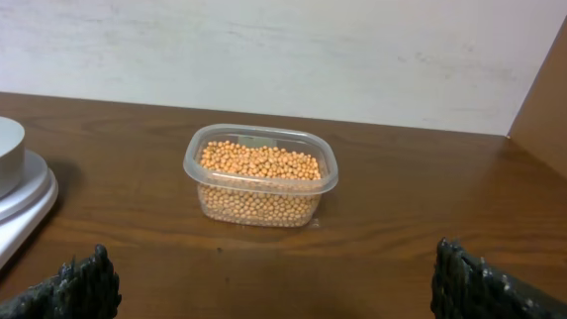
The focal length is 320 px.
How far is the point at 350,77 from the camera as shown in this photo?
60.3cm

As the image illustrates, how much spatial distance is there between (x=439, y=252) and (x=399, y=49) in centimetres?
56.1

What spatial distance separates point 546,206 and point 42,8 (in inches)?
31.85

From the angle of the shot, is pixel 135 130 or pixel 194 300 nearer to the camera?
pixel 194 300

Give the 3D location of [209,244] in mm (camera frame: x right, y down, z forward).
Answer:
(-75, 85, 318)

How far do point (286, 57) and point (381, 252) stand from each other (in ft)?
1.227

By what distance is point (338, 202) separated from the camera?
1.349 ft

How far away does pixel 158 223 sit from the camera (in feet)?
1.093

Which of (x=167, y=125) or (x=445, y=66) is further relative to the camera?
(x=445, y=66)

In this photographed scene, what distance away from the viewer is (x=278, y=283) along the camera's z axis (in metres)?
0.290

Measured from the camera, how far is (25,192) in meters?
0.289

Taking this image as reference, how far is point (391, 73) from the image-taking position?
607 mm

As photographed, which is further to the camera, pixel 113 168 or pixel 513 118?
pixel 513 118

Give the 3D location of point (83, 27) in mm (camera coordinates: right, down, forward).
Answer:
(-324, -214, 504)

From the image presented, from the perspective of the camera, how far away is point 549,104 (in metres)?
0.604

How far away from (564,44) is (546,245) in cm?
40.2

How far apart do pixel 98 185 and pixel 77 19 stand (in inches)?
11.94

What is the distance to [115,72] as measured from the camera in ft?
1.792

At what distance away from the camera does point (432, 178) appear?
49.3 cm

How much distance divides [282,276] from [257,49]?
402 millimetres

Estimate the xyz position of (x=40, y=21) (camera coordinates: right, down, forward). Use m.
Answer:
(-0.387, -0.220, 0.491)

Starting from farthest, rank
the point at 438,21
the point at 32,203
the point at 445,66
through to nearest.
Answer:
the point at 445,66, the point at 438,21, the point at 32,203

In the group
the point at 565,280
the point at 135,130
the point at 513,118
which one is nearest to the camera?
the point at 565,280
